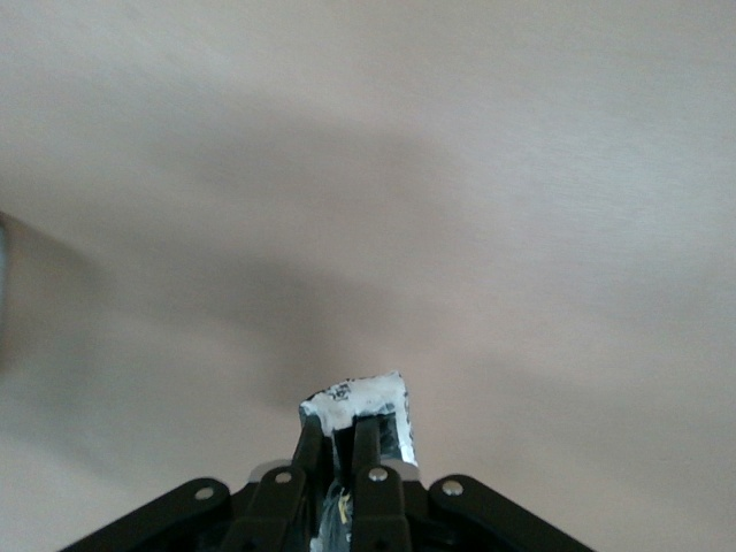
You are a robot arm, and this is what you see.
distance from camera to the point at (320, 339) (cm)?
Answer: 26.8 centimeters
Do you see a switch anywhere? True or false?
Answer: false
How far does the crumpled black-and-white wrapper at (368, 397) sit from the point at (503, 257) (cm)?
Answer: 12.5 centimeters
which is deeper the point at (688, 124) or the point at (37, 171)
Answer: the point at (37, 171)
